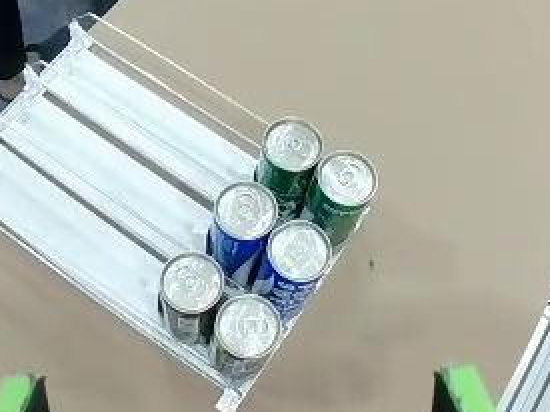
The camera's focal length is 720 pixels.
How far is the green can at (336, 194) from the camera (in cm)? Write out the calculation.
Real span ≈ 5.0 cm
Edge pixels: (312, 180), (364, 210)
Span in pixels = √((364 − 312)² + (210 − 180)²) = 60 px
Depth = focal length × real span ÷ span in pixels = 720 × 5.0 ÷ 60 = 60.0 cm
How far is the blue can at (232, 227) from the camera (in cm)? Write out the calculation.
Real span ≈ 4.5 cm
Edge pixels: (212, 219), (264, 241)
Span in pixels = √((264 − 212)² + (241 − 219)²) = 56 px
Depth = focal length × real span ÷ span in pixels = 720 × 4.5 ÷ 56 = 57.9 cm
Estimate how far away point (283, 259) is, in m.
0.56
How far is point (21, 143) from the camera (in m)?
0.73
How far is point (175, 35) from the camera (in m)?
0.82
